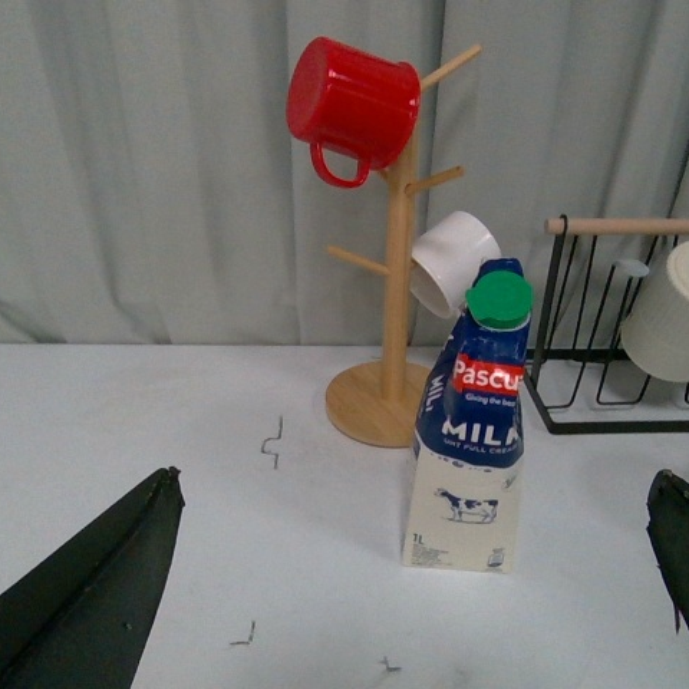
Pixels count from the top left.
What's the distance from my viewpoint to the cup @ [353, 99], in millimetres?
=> ~363 millimetres.
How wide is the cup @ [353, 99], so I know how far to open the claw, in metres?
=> ~0.090 metres.
